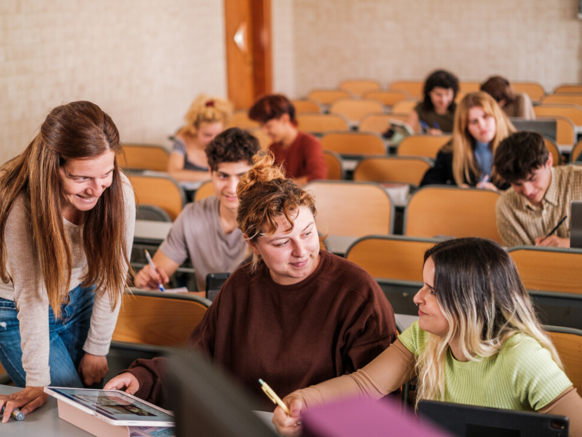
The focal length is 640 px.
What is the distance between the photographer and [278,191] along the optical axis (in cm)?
171

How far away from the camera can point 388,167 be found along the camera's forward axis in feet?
14.3

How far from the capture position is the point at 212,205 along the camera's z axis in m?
2.62

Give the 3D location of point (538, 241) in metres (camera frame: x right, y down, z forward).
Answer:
(1.05, 0.10, 2.74)

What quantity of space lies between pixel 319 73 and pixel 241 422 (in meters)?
9.51

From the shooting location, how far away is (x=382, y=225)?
11.4 ft

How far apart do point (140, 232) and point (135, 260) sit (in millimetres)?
186

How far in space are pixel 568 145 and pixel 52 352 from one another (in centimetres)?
443

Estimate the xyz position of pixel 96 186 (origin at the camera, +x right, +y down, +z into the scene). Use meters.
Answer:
(-0.50, -0.08, 1.67)

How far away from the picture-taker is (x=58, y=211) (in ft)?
5.42

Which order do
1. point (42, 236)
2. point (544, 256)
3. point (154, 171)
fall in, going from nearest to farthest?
point (42, 236) < point (544, 256) < point (154, 171)

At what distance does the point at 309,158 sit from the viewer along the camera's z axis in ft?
13.5

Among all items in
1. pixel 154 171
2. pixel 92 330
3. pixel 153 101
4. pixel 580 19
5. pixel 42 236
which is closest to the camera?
pixel 42 236

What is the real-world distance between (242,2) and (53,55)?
3.86 metres

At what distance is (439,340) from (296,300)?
401mm

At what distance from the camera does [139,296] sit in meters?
2.15

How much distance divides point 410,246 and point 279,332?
1029 mm

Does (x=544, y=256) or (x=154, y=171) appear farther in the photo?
(x=154, y=171)

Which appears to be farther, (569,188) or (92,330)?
(569,188)

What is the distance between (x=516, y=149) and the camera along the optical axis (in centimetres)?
266

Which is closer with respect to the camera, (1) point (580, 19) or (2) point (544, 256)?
(2) point (544, 256)

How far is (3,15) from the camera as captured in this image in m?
4.24

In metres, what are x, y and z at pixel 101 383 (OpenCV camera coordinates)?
(-0.60, 0.52, 2.04)
